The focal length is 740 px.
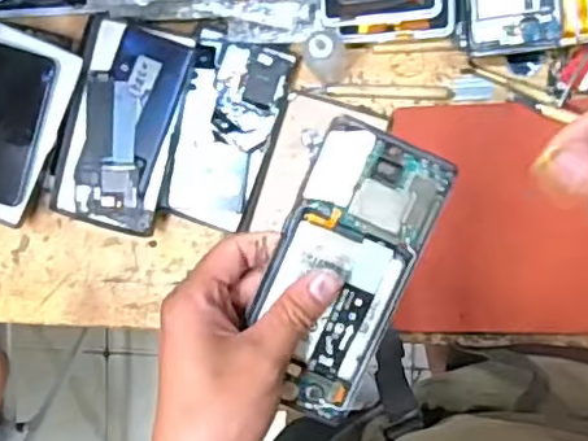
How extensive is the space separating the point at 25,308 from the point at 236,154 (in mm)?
272

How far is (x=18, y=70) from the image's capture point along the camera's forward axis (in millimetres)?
728

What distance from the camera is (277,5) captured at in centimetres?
63.7

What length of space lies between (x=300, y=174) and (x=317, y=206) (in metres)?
0.299

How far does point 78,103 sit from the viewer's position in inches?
27.65

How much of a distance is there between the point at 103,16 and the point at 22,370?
3.413 ft

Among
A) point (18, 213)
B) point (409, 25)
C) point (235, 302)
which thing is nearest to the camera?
point (235, 302)

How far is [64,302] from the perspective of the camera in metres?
0.740

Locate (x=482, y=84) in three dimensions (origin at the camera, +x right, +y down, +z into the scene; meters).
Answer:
(0.169, -0.122, 0.673)

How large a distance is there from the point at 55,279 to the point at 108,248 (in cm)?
6.5

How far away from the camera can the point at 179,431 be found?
361 millimetres

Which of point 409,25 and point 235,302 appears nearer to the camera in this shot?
point 235,302

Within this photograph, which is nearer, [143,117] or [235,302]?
[235,302]

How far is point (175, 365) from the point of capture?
1.217 ft

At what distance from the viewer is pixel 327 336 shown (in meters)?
0.403

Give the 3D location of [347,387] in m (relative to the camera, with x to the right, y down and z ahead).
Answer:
(0.029, 0.091, 0.407)

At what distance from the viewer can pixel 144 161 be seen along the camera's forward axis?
2.272 feet

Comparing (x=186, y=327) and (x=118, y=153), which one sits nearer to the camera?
(x=186, y=327)

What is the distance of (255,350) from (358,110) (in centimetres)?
37.4

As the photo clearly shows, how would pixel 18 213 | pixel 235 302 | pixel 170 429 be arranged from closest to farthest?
pixel 170 429, pixel 235 302, pixel 18 213

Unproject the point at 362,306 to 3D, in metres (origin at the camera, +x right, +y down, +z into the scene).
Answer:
(0.037, 0.047, 0.402)

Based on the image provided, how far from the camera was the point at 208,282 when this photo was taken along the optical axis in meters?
0.386

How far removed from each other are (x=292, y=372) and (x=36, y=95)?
0.471 meters
